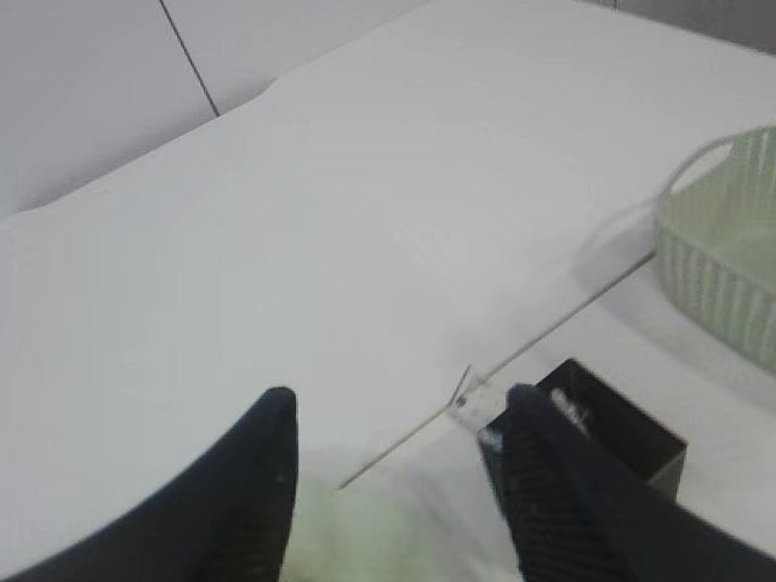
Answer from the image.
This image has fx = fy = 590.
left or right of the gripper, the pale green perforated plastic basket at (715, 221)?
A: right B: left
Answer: A
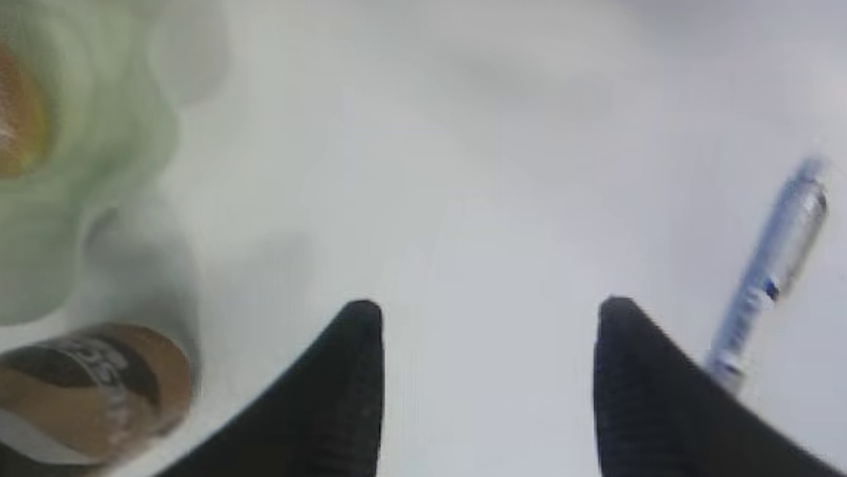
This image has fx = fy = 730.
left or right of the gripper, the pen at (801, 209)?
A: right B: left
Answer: A
